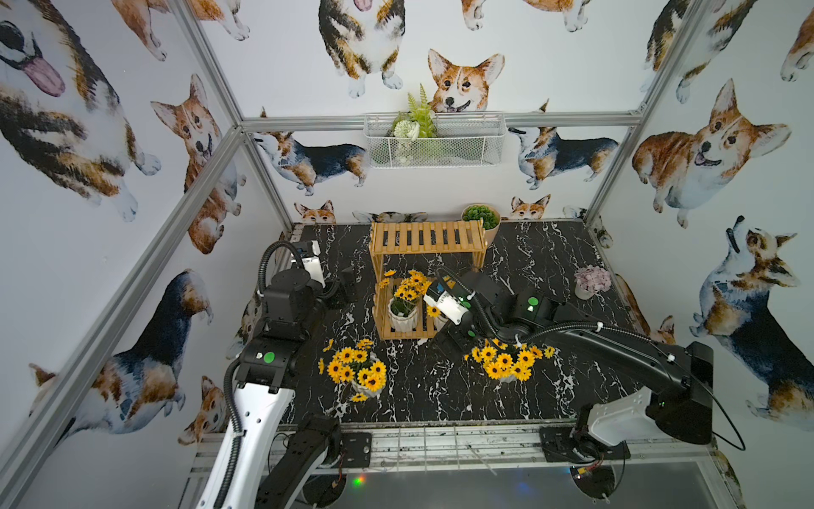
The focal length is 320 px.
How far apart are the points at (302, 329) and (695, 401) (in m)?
0.55
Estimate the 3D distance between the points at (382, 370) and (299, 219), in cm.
77.2
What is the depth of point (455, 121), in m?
0.93
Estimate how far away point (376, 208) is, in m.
1.24
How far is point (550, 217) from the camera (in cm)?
128.4
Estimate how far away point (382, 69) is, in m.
0.86
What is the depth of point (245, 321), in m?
0.97
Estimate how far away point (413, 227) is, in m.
0.84
